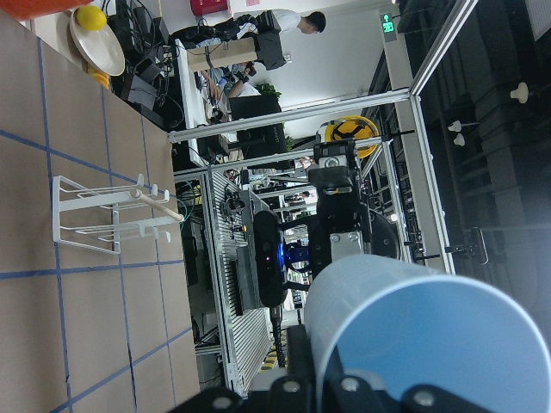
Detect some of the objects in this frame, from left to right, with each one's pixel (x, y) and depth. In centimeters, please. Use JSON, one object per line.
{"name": "yellow ball", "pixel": [89, 17], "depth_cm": 108.4}
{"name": "white plate", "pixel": [101, 48], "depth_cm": 115.9}
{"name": "white metal rack", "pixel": [106, 236], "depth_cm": 95.1}

